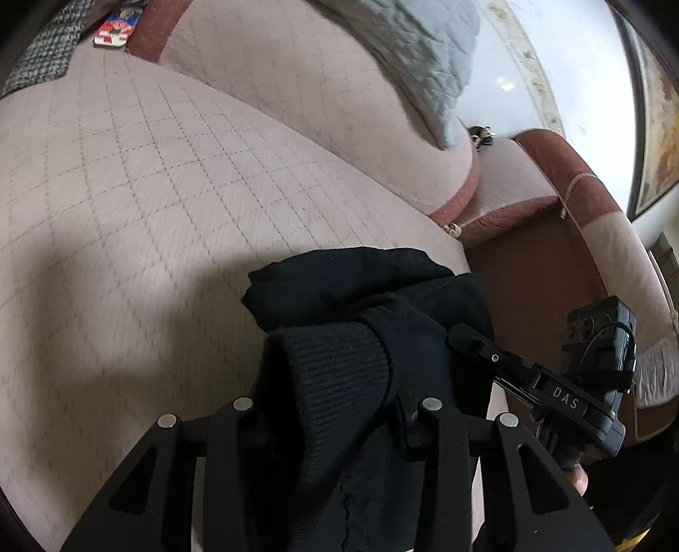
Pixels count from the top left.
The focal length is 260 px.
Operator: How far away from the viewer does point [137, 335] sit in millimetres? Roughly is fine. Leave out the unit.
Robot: 112
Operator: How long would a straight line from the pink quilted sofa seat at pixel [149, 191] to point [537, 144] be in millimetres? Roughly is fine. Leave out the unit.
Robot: 1016
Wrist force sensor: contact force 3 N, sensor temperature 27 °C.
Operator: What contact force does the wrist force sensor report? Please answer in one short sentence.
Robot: The reported contact force is 3 N.
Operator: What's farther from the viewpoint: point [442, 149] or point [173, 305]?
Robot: point [442, 149]
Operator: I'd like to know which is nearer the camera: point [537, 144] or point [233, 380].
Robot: point [233, 380]
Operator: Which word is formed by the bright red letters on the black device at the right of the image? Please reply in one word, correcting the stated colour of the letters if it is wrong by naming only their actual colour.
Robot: White
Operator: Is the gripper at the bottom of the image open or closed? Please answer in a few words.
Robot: Partly closed, gripping dark fabric.
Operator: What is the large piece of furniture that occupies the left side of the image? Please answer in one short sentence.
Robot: It is a sofa with a pale pink quilted seat.
